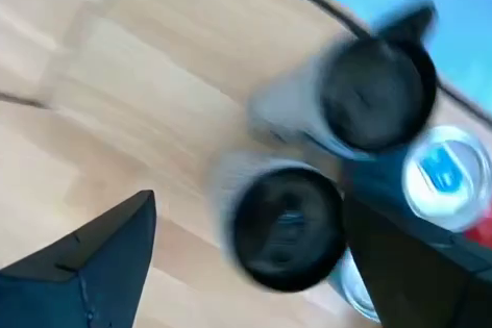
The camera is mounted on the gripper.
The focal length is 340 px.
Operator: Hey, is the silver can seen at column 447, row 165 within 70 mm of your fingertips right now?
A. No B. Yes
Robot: A
